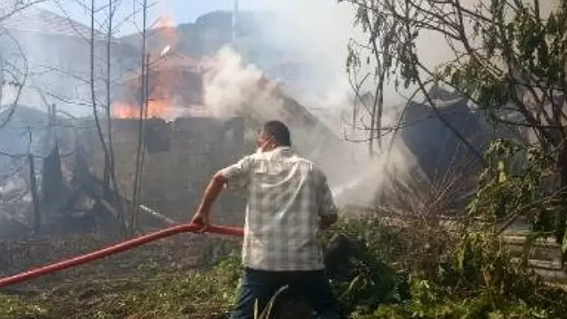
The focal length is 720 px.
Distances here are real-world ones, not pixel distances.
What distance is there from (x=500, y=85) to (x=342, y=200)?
6873 millimetres

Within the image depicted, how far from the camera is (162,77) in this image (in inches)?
951

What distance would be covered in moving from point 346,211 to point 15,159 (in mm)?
13669

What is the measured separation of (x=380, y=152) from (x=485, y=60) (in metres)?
5.45

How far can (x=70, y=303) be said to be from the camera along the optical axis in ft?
26.4

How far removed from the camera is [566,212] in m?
5.88

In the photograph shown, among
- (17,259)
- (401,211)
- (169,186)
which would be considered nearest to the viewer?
(401,211)

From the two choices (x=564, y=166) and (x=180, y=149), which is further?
(x=180, y=149)

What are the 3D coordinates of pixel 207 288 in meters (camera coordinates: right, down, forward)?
(-0.79, 1.34, 7.45)

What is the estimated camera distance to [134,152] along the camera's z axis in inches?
684

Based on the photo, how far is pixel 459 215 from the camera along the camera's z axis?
287 inches

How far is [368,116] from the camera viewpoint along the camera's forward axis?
14.4 meters

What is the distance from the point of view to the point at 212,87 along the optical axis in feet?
67.8

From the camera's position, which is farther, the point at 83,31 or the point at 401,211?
the point at 83,31

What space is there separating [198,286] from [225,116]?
10.6 metres

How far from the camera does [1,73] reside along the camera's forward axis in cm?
1840

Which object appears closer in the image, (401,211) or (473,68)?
(473,68)

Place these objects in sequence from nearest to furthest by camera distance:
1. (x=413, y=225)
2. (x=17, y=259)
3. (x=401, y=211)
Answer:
(x=413, y=225) → (x=401, y=211) → (x=17, y=259)

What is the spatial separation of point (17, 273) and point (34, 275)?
17.7 ft

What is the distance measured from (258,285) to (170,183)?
12577 mm

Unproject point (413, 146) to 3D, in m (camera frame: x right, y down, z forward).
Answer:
(2.14, -0.21, 12.05)

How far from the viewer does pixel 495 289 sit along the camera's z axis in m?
5.36

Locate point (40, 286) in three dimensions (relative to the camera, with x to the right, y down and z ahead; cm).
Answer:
(-324, 171, 941)
